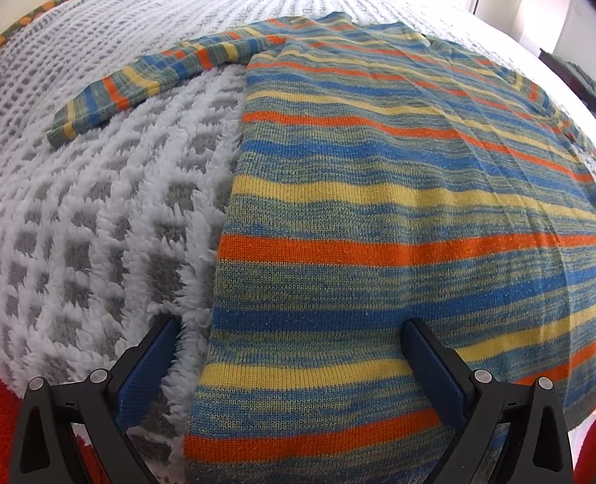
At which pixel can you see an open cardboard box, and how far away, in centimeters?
No open cardboard box in view
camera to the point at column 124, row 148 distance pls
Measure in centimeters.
Around 14.3 centimeters
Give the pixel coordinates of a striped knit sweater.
column 399, row 228
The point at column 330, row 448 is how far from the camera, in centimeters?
Around 7.3 centimeters
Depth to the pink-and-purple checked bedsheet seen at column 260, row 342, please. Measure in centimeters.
Pink-and-purple checked bedsheet not found
